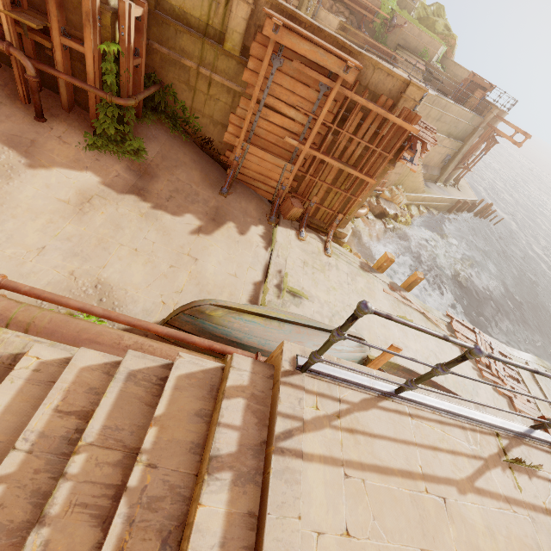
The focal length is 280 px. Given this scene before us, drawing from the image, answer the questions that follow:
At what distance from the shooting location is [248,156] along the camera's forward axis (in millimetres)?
9336

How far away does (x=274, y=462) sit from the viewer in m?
1.99

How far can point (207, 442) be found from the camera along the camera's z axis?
221 centimetres

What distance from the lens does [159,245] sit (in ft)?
22.6

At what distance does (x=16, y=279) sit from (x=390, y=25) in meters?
28.4

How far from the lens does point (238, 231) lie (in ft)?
27.6

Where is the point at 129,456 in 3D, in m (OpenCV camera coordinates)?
(-1.19, 1.48, 2.24)

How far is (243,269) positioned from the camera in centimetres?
774

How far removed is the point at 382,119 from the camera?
331 inches

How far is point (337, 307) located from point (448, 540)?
7.04 meters

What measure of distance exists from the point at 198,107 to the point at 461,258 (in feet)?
77.4

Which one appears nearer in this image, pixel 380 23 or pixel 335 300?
pixel 335 300

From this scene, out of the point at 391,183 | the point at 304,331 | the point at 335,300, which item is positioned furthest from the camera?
the point at 391,183

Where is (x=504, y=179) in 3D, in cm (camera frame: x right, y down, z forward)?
(5244, -2194, 6297)

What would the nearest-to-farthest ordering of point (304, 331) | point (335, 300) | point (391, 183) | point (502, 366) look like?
point (304, 331) → point (335, 300) → point (502, 366) → point (391, 183)

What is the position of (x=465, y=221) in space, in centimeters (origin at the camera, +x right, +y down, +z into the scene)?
(2158, -612, 3131)

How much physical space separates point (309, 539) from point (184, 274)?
18.8 feet

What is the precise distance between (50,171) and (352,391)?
791 cm

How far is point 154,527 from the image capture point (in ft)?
6.13

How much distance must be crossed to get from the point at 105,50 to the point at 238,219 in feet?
16.4

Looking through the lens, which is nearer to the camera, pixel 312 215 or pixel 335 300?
pixel 335 300

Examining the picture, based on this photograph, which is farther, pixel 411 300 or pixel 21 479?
pixel 411 300

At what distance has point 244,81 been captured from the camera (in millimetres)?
8188
